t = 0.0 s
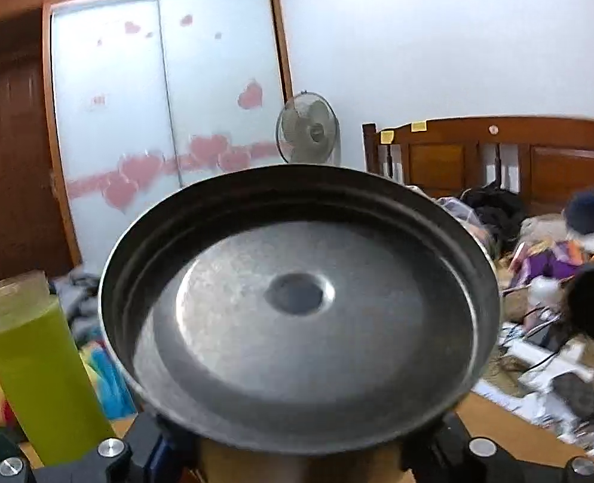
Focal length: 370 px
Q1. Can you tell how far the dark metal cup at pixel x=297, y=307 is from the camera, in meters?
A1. Approx. 0.108 metres.

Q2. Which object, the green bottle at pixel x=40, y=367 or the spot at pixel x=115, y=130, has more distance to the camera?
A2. The spot at pixel x=115, y=130.

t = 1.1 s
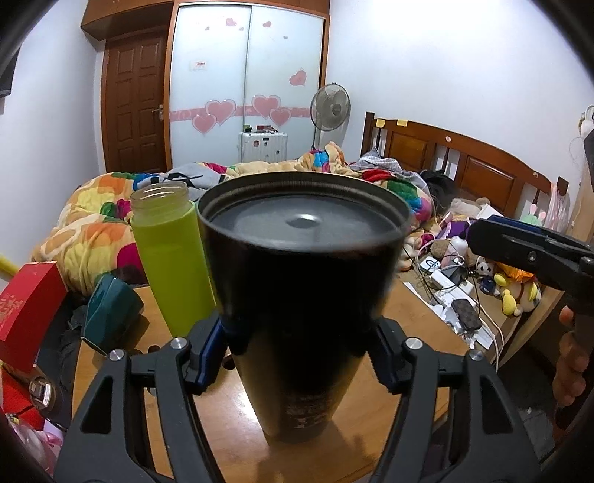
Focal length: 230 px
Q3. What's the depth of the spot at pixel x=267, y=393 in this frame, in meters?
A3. Approx. 0.081 metres.

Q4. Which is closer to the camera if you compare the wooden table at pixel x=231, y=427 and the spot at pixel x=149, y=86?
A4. The wooden table at pixel x=231, y=427.

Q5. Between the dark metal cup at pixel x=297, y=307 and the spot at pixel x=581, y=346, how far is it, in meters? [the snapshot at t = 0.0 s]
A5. Approx. 0.649 metres.

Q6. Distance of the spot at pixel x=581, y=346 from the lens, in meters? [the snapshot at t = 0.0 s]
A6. Approx. 0.486 metres.

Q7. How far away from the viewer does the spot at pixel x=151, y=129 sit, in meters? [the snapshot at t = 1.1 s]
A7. Approx. 1.984 metres.

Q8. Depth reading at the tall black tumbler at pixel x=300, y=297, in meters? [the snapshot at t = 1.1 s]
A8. Approx. 0.051 metres.

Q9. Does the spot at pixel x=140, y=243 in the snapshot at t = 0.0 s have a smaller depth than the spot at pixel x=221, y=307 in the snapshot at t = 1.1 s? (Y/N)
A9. N.

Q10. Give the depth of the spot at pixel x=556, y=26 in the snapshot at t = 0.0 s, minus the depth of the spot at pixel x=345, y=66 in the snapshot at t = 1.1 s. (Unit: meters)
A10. -0.816 metres.

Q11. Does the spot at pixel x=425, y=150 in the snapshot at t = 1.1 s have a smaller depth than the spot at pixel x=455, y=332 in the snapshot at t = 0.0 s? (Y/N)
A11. N.

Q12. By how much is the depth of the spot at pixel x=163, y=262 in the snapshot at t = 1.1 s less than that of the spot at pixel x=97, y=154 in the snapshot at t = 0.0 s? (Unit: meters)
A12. 1.750 metres.

